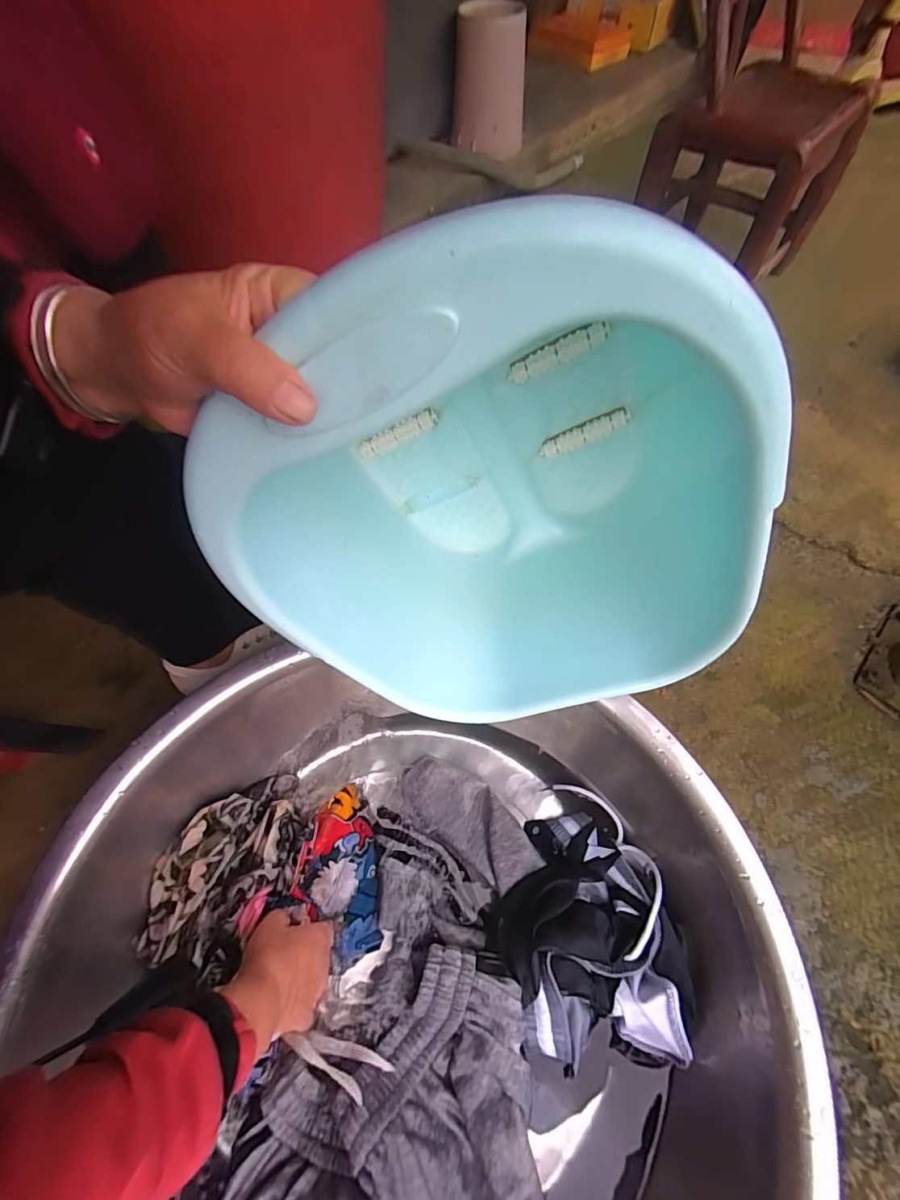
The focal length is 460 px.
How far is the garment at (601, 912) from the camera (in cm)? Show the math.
Edge pixels: (574, 785), (574, 1076)
Actual size: about 29.9 cm
Size in pixels = 1076 - 785 = 291 px
Distance from the camera = focal length * actual size / size in pixels = 460 * 29.9 / 291 = 47.3 cm
